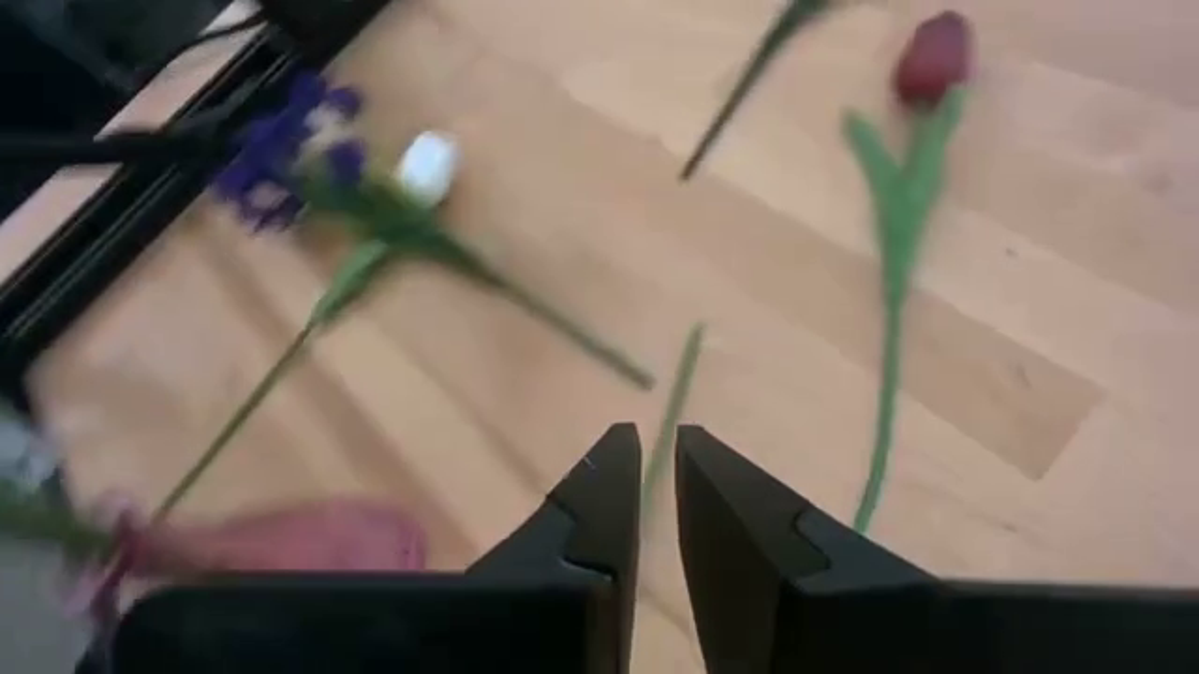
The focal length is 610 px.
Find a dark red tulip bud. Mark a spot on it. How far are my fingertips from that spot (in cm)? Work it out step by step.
Where the fingertips would meet: at (660, 443), depth ≈ 10.9 cm
Dark red tulip bud: at (933, 64), depth ≈ 29.6 cm
Ahead = object depth − fingertip depth = 29.6 − 10.9 = 18.7 cm
Right of the fingertips ≈ 15.4 cm
Down from the fingertips ≈ -15.5 cm
Total distance = √(ahead² + right² + down²) = √(18.7² + 15.4² + (-15.5)²) = 28.8 cm
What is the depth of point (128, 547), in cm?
19.8
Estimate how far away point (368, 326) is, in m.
0.379
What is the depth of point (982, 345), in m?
0.267
